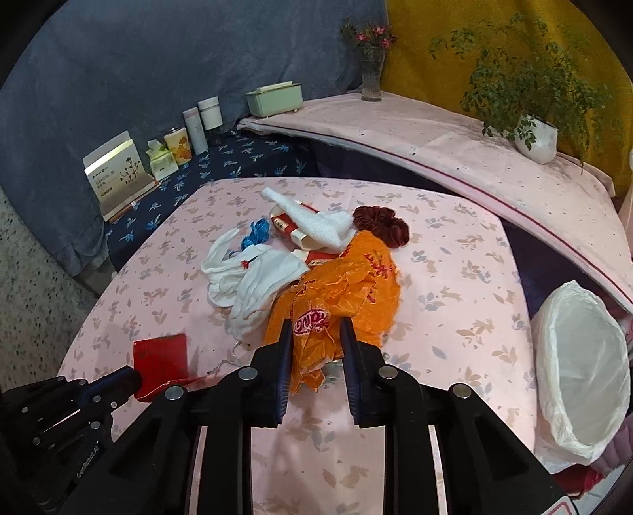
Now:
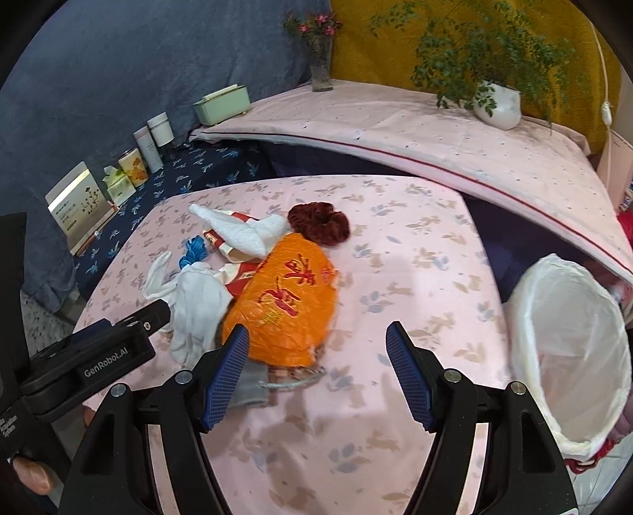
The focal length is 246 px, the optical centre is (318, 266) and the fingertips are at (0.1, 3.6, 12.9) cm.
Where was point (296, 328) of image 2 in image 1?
[374, 314]
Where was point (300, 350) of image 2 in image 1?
[374, 334]
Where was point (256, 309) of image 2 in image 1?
[340, 292]
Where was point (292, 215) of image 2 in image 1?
[358, 214]
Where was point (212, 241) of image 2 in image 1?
[282, 226]
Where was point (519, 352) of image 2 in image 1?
[544, 357]
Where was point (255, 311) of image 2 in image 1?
[338, 293]
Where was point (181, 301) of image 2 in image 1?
[258, 277]
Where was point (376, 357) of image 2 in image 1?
[431, 349]
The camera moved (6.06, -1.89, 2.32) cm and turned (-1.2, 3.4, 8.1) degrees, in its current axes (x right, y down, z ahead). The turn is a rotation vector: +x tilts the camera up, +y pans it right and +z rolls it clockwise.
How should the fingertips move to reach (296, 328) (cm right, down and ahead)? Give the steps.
Same point in image 1: (374, 314)
Lens distortion: small
Corrected for the turn = (374, 314) rotated by (1.2, -3.4, -8.1) degrees = (364, 301)
Disparity in x = 364 - 296 = 68 px
Pixels from centre = 364 - 318 = 46 px
Depth = (focal length * move right - pixels from centre * move ahead) / disparity = (246 * 6.06 - 46 * 2.32) / 68 = (1490.76 - 106.72) / 68 = 1384.04 / 68 = 20.4 cm
Right of the camera ~ -1.8 cm
Down from the camera ~ 5.3 cm
Offset = (right, down, depth) - fingertips = (-1.8, 5.3, 20.4) - (0.1, 3.6, 12.9) = (-1.9, 1.7, 7.5) cm
Between the fingers? no
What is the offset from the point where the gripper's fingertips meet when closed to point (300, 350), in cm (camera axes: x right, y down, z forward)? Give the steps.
Same point in image 1: (374, 334)
Lens distortion: small
Corrected for the turn = (374, 334) rotated by (1.2, -3.4, -8.1) degrees = (367, 320)
Disparity in x = 367 - 300 = 67 px
Pixels from centre = 367 - 318 = 49 px
Depth = (focal length * move right - pixels from centre * move ahead) / disparity = (246 * 6.06 - 49 * 2.32) / 67 = (1490.76 - 113.68) / 67 = 1377.08 / 67 = 20.6 cm
Right of the camera ~ -1.5 cm
Down from the camera ~ 7.3 cm
Offset = (right, down, depth) - fingertips = (-1.5, 7.3, 20.6) - (0.1, 3.6, 12.9) = (-1.6, 3.7, 7.7) cm
Between the fingers? no
